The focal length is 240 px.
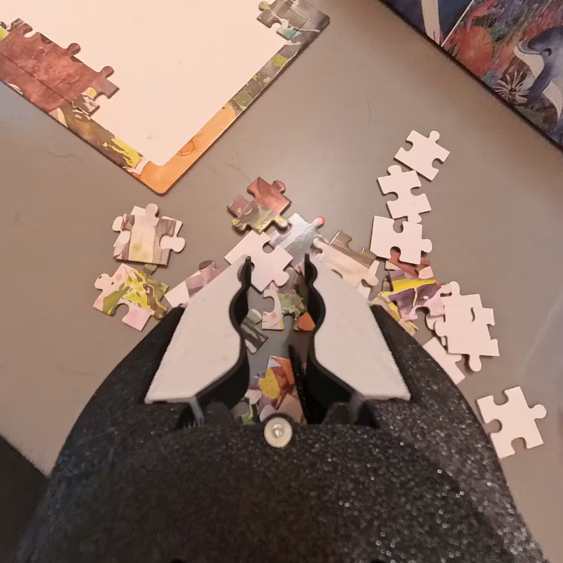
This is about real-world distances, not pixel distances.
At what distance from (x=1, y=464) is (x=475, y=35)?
1.378ft

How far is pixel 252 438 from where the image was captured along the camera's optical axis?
0.050 metres

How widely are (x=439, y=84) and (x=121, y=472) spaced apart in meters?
0.303

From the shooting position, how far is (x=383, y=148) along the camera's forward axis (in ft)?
0.603

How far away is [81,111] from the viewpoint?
0.171 meters

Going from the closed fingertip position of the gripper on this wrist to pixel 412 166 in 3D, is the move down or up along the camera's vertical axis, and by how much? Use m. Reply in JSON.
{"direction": "up", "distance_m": 0.073}

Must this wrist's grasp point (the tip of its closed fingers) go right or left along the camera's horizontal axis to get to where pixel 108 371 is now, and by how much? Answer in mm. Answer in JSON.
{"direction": "left", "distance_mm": 101}

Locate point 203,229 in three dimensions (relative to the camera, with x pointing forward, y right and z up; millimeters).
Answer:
(161, -54, 36)

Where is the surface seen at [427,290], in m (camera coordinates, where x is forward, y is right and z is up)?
(0.159, 0.099, -0.006)

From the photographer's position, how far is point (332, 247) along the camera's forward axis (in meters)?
0.163

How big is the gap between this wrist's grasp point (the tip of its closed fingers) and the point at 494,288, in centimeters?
15.2

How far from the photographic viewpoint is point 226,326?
0.276 feet

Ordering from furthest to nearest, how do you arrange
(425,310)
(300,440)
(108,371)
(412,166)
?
(412,166)
(425,310)
(108,371)
(300,440)

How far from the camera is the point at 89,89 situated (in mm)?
175

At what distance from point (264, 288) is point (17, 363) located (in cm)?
14.9

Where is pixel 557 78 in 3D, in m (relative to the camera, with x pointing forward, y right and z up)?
(0.174, 0.203, 0.150)

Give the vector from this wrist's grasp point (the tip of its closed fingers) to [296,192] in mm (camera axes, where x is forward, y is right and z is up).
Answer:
(18, 11, 49)

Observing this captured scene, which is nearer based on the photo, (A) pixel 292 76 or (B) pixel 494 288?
(B) pixel 494 288

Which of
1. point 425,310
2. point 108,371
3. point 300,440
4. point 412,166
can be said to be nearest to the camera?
point 300,440

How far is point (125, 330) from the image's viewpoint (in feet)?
0.473

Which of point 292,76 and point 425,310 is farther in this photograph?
point 292,76

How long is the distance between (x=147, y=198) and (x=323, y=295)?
142 mm

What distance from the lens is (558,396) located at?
0.153 meters

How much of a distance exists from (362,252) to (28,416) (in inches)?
8.73

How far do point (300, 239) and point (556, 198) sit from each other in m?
0.206

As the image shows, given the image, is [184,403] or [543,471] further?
[543,471]

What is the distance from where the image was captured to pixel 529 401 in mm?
151
